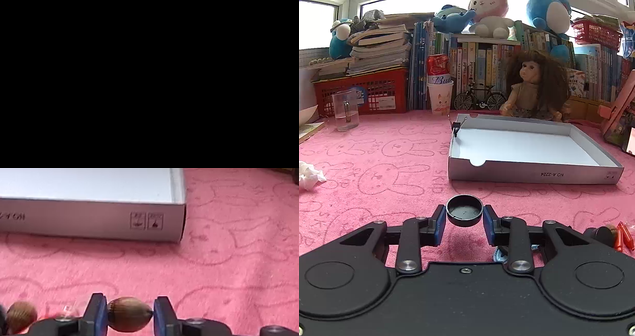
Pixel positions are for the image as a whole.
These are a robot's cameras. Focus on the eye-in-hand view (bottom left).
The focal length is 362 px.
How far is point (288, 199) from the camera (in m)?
0.384
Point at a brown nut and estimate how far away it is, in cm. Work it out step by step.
Position in the image: (129, 313)
Edges: (130, 296), (130, 332)
Size in pixels = 332 - 296 = 36 px
Actual size ~ 1.5 cm
Distance from the camera = focal length * actual size / size in pixels = 362 * 1.5 / 36 = 15.1 cm
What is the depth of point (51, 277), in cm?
25.5
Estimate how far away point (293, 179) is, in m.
0.429
